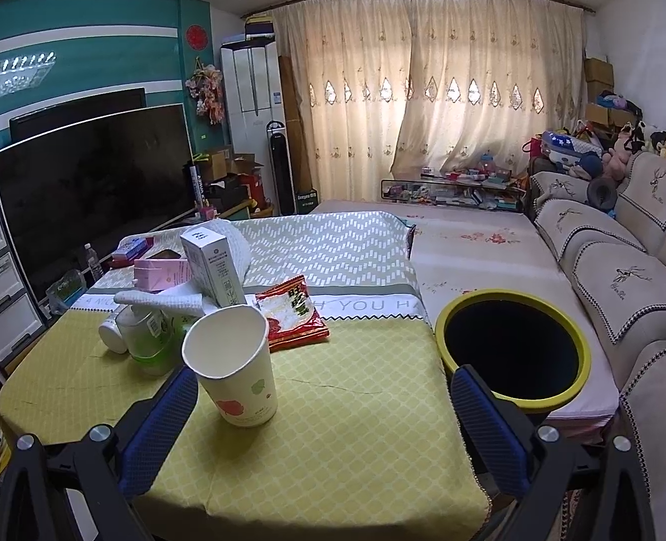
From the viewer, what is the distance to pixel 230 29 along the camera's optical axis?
2267 millimetres

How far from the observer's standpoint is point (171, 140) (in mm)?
1823

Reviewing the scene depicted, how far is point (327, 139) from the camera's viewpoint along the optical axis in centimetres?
288.9

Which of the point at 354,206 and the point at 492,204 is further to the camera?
the point at 354,206

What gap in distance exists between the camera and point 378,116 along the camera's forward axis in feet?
8.72

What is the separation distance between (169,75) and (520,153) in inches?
123.35

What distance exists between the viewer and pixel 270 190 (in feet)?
8.81

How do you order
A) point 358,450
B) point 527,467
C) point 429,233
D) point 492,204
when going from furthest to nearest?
point 492,204
point 429,233
point 358,450
point 527,467

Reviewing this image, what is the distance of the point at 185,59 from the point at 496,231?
2.82 m

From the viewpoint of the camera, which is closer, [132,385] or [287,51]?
[132,385]

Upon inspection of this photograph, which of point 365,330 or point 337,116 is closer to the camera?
point 365,330

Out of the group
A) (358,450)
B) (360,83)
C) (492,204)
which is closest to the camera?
(358,450)

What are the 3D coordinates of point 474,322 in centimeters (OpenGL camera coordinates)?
(22.8, -8.1, -45.4)

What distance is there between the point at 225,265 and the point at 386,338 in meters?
0.18

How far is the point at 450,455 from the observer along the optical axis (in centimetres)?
19.4

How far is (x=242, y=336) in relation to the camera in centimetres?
23.7

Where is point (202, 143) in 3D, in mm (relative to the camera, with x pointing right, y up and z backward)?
(-1125, 1124, -2355)

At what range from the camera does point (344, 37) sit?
2312mm

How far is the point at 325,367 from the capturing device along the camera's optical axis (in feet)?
0.96

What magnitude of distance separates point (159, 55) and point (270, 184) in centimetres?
157.7

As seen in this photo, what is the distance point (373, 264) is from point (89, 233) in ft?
5.61

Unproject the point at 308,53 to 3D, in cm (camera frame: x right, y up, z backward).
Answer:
(-22.5, 214.4, -248.1)

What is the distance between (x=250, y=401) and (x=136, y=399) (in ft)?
0.51
